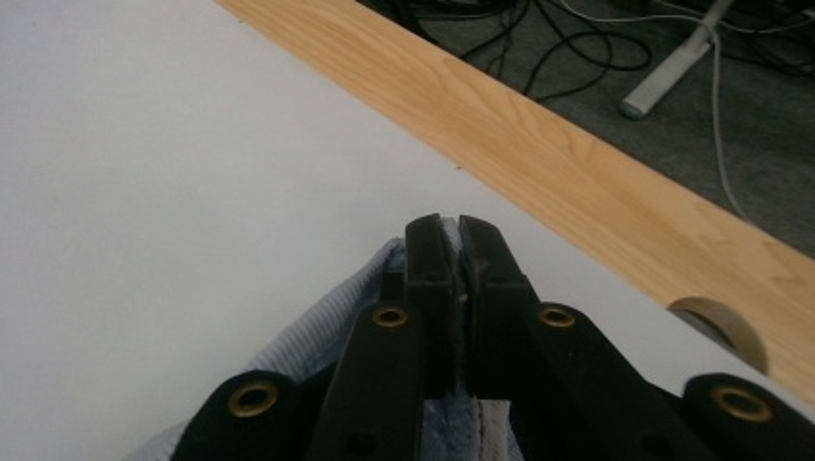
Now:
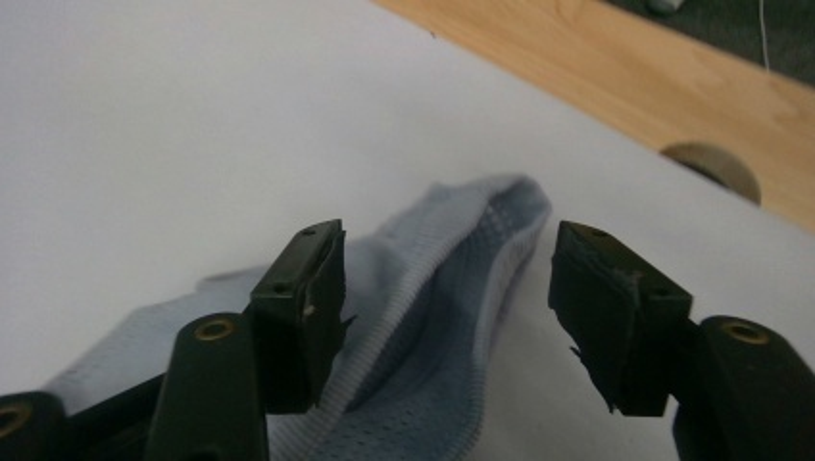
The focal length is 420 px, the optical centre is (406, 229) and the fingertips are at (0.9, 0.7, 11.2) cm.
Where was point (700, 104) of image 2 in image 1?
[705, 259]
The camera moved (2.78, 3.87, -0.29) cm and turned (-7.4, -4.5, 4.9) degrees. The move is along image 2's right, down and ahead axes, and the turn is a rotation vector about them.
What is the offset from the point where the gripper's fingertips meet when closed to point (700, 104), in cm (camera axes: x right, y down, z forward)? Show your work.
Match in image 1: (705, 259)
Lens distortion: small
Without the rotation = (705, 259) rotated by (7.4, 4.5, -4.9) degrees = (758, 176)
Disparity in y = 176 - 104 = 72 px
Pixels from centre = 176 - 229 = -53 px
Depth = (focal length * move down - pixels from centre * move ahead) / disparity = (420 * 3.87 - (-53) * (-0.29)) / 72 = (1625.4 - 15.37) / 72 = 1610.03 / 72 = 22.4 cm
Right of the camera: about 15.9 cm
Down from the camera: about -6.8 cm
Offset = (right, down, depth) - fingertips = (15.9, -6.8, 22.4) - (0.9, 0.7, 11.2) = (15.0, -7.5, 11.2) cm
Between the fingers? no
